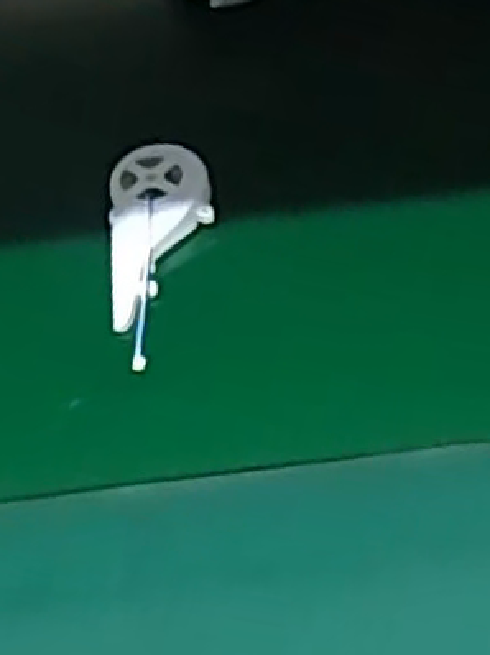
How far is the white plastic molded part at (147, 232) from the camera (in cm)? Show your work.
Opposite edges: (134, 149), (142, 372)
True size ≈ 9.9 cm
Size in the image = √((142 − 134)² + (372 − 149)²) = 223 px
Focal length ≈ 1100 px
Distance from the camera = focal length × true size / size in the image = 1100 × 9.9 / 223 = 48.8 cm
